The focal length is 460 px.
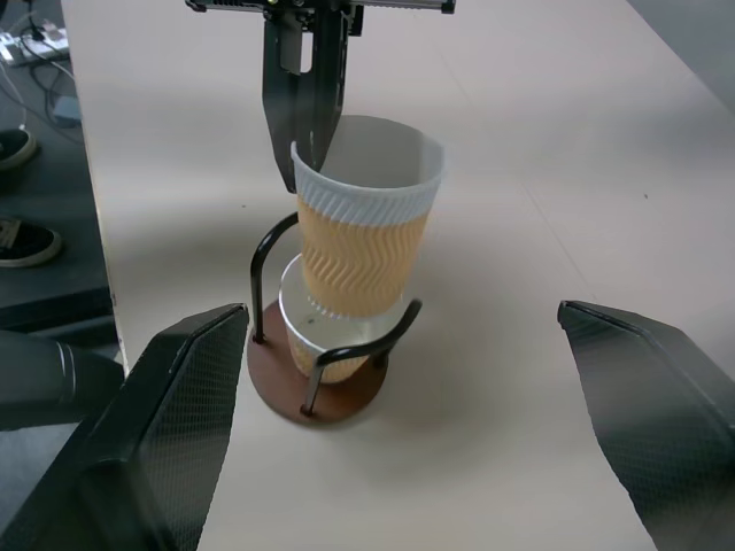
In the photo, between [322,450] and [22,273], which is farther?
[22,273]

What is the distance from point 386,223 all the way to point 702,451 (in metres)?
0.140

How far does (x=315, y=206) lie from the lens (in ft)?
0.627

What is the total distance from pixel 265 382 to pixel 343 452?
0.073 metres

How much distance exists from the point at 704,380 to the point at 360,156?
0.572 ft

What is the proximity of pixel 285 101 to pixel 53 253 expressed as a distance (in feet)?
3.880

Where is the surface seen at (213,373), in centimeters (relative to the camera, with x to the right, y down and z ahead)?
(-2.7, 1.8, 8.2)

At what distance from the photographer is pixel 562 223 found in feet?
1.491

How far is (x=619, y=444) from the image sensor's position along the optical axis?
0.081 m

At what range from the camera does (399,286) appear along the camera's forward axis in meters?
0.232

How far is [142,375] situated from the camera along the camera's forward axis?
0.068 meters

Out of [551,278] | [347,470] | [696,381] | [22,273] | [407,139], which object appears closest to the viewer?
[696,381]

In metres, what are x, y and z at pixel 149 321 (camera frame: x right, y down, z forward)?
(-0.155, 0.034, 0.330)

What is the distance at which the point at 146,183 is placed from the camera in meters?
0.387

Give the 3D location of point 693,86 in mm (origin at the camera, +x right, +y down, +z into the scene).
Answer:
(471, -270, 637)

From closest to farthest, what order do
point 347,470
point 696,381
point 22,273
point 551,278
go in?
point 696,381
point 347,470
point 551,278
point 22,273

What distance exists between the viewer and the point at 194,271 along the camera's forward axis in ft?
1.166

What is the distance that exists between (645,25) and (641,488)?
856mm

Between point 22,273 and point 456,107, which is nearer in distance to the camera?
point 456,107

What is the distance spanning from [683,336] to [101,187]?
0.416 meters

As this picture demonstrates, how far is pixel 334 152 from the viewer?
0.211 m

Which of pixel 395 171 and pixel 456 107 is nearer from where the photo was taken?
pixel 395 171

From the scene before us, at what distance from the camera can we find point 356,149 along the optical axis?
0.214 metres
